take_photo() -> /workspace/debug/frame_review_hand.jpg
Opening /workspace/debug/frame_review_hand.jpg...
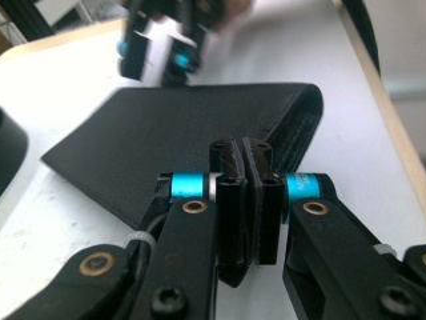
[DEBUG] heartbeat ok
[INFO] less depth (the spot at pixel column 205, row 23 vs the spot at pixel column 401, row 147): The spot at pixel column 401, row 147
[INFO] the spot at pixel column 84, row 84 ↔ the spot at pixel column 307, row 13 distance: 241 mm
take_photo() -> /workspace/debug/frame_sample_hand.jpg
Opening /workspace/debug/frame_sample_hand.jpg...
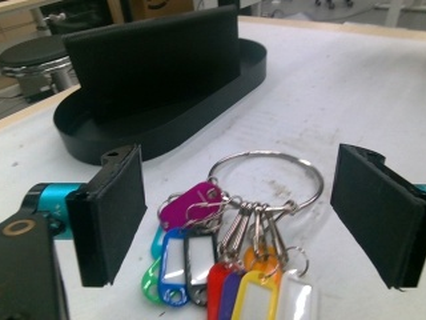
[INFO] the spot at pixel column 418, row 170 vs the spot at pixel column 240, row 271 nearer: The spot at pixel column 240, row 271
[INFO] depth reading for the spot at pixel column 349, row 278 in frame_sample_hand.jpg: 170 mm
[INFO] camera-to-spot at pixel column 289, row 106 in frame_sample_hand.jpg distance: 328 mm
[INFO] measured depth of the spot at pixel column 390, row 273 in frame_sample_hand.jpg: 77 mm
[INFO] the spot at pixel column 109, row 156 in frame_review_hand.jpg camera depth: 188 mm
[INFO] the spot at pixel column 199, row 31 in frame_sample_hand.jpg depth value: 319 mm
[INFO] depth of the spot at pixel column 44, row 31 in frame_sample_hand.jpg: 1621 mm
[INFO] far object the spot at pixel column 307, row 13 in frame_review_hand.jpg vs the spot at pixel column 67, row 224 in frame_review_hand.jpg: The spot at pixel column 307, row 13 in frame_review_hand.jpg
